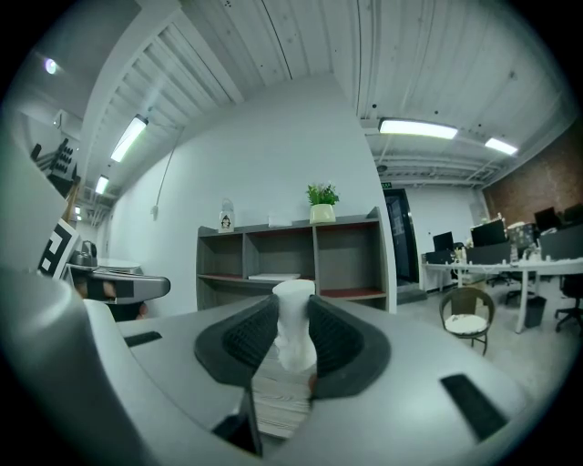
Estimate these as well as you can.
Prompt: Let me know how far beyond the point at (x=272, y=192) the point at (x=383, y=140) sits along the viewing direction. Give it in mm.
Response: 945 millimeters

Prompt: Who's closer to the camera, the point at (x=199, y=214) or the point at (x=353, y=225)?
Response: the point at (x=353, y=225)

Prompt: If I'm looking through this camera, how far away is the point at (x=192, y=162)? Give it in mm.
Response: 1005 millimeters

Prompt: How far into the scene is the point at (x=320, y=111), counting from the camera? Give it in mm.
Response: 769 millimeters

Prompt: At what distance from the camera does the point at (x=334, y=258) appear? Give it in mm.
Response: 584 millimeters

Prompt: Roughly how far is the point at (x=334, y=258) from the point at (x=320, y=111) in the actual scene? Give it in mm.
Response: 969 millimeters

